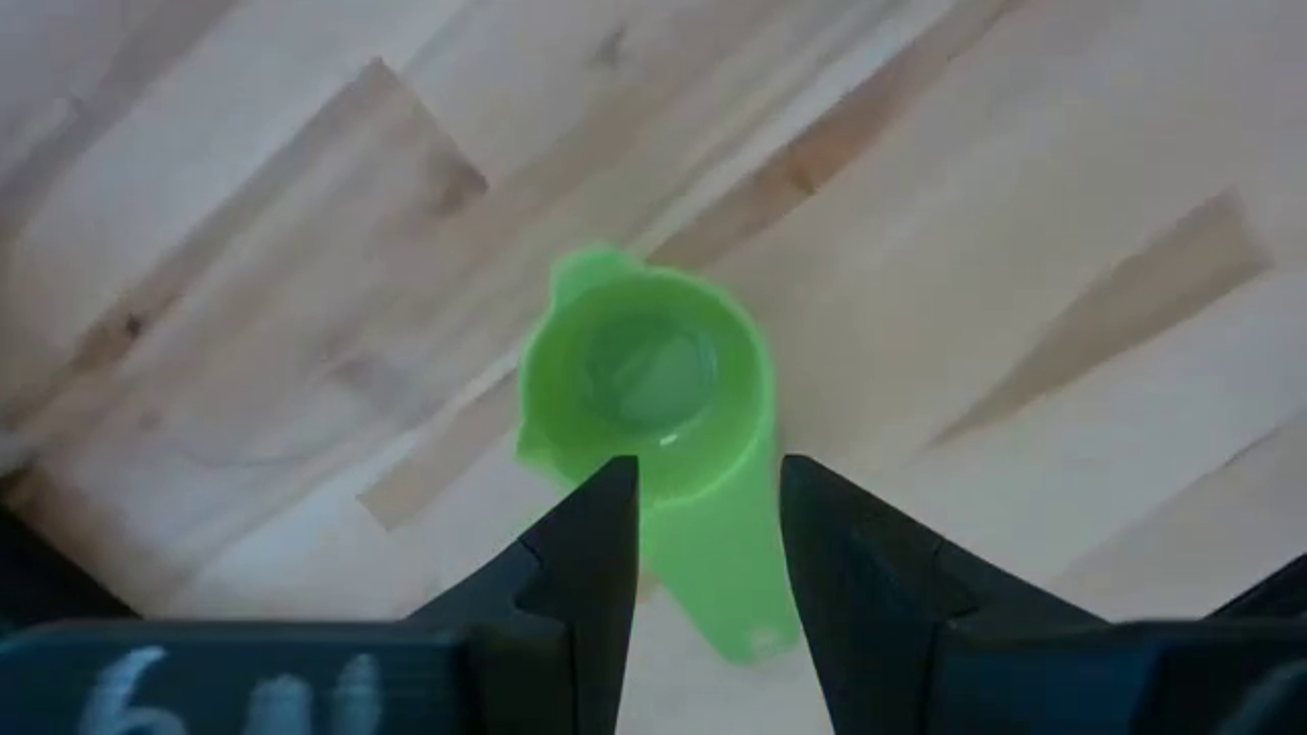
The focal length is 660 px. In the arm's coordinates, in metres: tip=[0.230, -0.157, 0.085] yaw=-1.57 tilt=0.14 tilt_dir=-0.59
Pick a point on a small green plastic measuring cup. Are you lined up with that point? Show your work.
Small green plastic measuring cup: pixel (646, 364)
Where the gripper would land: (670, 372)
Offset right in the picture: about -0.007 m
Offset up in the picture: about 0.002 m
Picture right, in the arm's axes = (cos(yaw), sin(yaw)) = (cos(-1.57), sin(-1.57)) = (0.001, -1.000)
Picture up, in the arm's axes = (-sin(yaw), cos(yaw)) = (1.000, 0.001)
Move = offset right * picture right + offset up * picture up = -0.007 * (0.001, -1.000) + 0.002 * (1.000, 0.001) = (0.002, 0.007) m
Goal = tip + move = (0.230, -0.157) + (0.002, 0.007) = (0.232, -0.150) m
Distance to move = sqrt(0.002^2 + 0.007^2) = 0.007 m
Lined up (within 0.02 m)? 0.007 < 0.02, so yes
